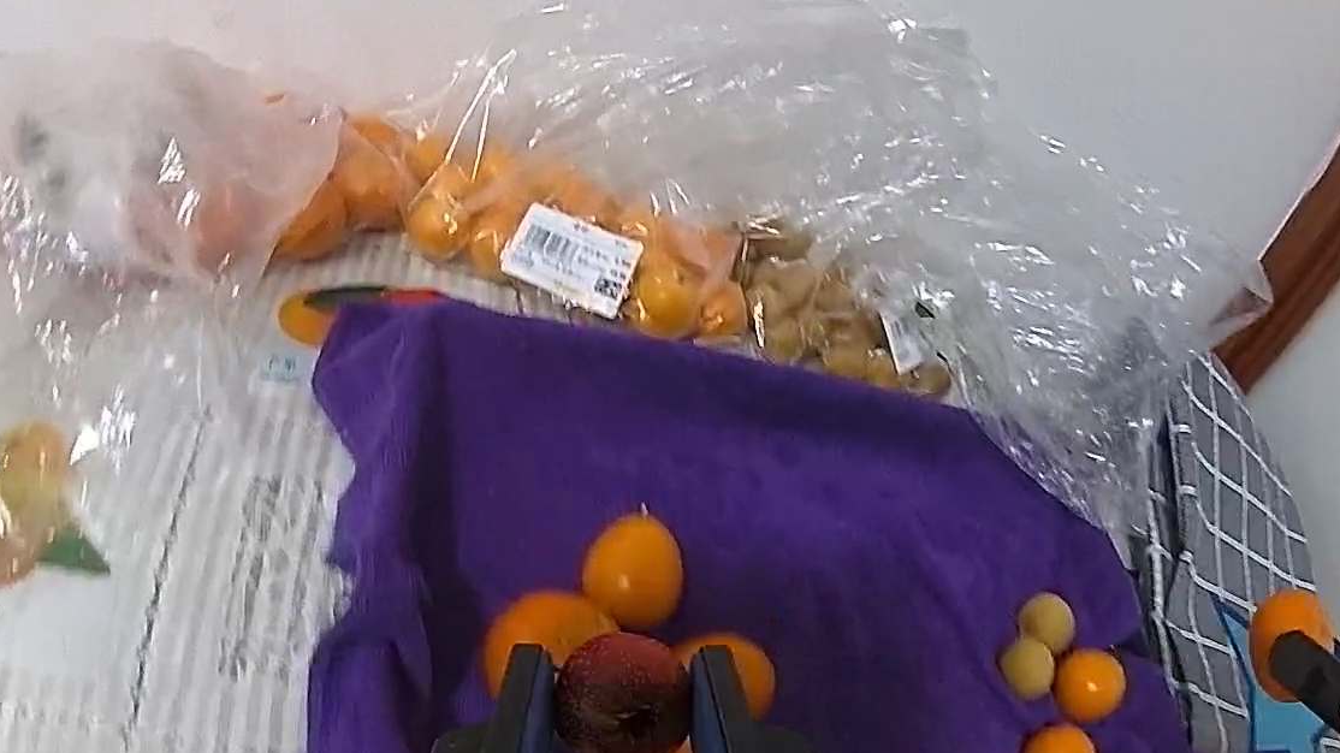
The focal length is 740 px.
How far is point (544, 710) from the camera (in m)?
0.104
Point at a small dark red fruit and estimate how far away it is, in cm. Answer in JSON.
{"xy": [620, 688], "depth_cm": 11.1}
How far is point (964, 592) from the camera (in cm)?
29.9
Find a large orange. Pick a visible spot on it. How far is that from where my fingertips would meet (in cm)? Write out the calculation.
Where the fingertips would meet: pixel (617, 672), depth: about 13.1 cm
Large orange: pixel (633, 564), depth: about 22.6 cm
Ahead = object depth - fingertip depth = 22.6 - 13.1 = 9.5 cm
Right of the fingertips: about 0.5 cm
Down from the fingertips: about -0.9 cm
Total distance = sqrt(ahead^2 + right^2 + down^2) = sqrt(9.5^2 + 0.5^2 + (-0.9)^2) = 9.6 cm
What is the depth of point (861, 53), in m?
0.329
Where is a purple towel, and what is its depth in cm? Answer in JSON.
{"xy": [860, 532], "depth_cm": 30.4}
